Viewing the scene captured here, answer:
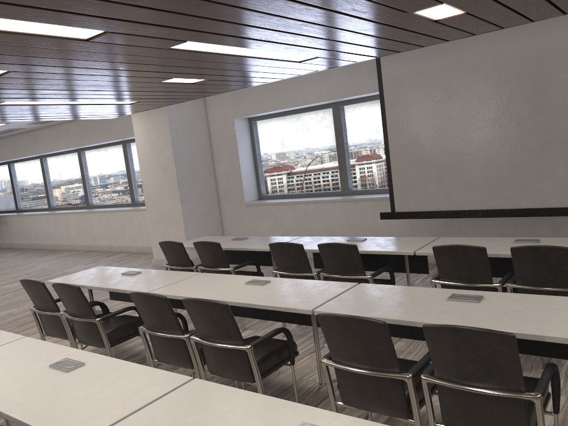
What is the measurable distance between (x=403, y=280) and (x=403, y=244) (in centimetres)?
182

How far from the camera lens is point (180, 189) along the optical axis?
8394 mm

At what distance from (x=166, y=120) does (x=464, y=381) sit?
695cm

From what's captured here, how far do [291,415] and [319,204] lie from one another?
604cm

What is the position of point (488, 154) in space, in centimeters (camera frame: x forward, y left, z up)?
(561, -223, 64)

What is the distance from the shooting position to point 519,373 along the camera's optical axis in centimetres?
207

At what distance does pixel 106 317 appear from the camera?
3.95 m

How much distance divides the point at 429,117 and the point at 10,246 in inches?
487

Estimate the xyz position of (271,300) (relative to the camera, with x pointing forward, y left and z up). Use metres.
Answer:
(3.35, 0.08, -0.56)

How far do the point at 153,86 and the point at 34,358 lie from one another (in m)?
2.83

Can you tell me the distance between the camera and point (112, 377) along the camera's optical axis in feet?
7.94

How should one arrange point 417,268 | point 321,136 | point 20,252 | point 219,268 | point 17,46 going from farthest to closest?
point 20,252
point 321,136
point 219,268
point 417,268
point 17,46

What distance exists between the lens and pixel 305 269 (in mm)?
4528

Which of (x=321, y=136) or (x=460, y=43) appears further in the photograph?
(x=321, y=136)

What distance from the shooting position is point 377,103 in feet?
24.4

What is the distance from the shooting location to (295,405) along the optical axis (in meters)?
1.94

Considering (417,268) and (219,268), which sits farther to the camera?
(219,268)

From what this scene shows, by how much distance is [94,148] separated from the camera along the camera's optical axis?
11678 millimetres

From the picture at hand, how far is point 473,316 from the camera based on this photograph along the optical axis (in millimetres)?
2613

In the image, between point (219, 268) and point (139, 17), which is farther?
point (219, 268)

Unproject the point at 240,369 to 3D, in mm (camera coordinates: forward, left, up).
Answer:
(3085, 260, -929)

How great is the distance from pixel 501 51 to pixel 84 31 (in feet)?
14.1

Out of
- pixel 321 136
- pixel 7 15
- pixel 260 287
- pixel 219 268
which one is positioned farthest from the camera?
pixel 321 136
